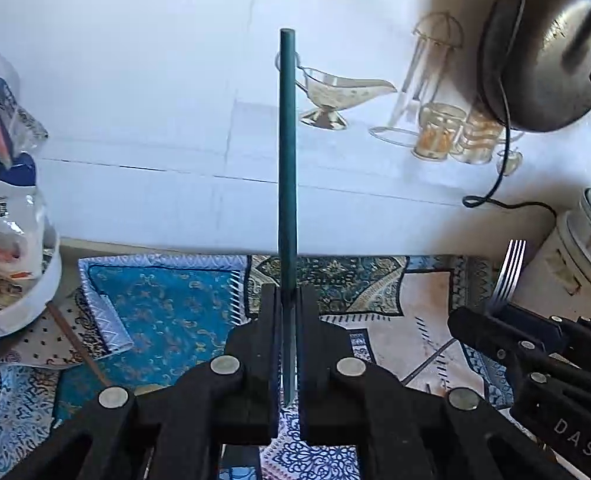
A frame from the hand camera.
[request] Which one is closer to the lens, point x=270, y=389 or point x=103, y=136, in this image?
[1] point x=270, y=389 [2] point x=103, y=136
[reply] 1
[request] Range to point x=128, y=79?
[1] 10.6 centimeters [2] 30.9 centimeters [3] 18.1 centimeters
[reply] 2
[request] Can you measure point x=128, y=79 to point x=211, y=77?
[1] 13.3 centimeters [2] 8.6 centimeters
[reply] 2
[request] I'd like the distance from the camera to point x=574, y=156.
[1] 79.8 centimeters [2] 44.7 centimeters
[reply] 2
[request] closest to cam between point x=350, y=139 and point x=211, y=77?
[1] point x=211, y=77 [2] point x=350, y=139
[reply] 1
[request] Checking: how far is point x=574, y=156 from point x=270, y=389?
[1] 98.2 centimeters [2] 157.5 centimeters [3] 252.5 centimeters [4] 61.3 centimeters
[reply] 4
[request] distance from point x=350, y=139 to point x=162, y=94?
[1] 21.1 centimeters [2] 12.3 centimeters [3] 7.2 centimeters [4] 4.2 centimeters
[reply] 1
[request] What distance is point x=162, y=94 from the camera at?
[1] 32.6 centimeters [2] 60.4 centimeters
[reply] 1
